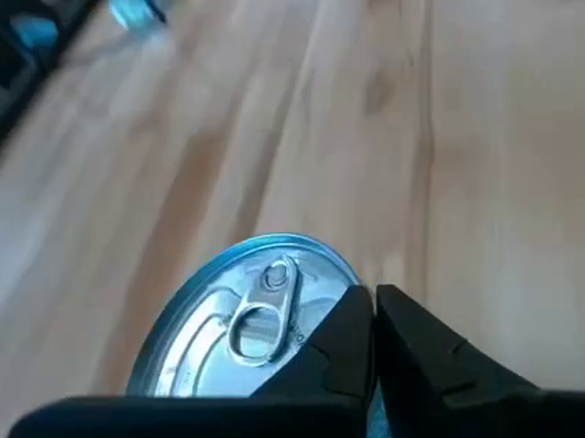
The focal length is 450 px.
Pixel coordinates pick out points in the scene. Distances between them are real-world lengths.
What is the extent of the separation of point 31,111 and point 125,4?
173 mm

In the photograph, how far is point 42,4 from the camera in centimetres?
64.8

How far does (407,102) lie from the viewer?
0.806ft

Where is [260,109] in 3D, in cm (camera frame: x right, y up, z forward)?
(-2.1, 7.6, 31.7)

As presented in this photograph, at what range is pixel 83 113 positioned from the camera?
479mm

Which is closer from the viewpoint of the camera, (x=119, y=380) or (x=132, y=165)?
(x=119, y=380)

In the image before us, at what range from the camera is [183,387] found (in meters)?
0.14

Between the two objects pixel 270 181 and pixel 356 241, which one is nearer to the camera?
pixel 356 241

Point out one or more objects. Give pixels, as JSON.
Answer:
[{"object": "lid", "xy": [251, 324]}]

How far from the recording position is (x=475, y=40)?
0.24 meters

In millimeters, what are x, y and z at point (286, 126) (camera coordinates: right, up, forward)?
(-3, 59, 290)

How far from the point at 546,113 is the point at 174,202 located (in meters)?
0.23

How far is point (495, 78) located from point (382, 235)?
10.3cm

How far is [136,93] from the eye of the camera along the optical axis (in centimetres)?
44.0

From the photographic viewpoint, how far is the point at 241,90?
34.5 cm

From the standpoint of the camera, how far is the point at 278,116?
30.1 cm

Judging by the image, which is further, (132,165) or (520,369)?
(132,165)

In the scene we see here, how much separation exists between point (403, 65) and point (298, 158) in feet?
0.28
